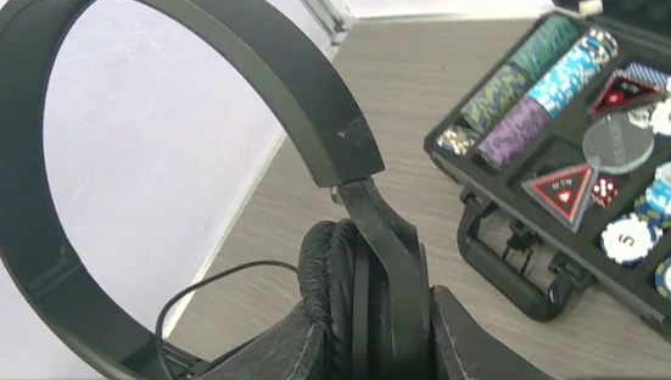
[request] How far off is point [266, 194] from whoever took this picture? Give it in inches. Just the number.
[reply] 30.5
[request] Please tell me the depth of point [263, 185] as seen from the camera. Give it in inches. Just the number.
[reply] 31.0
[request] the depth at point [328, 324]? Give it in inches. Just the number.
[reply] 4.4
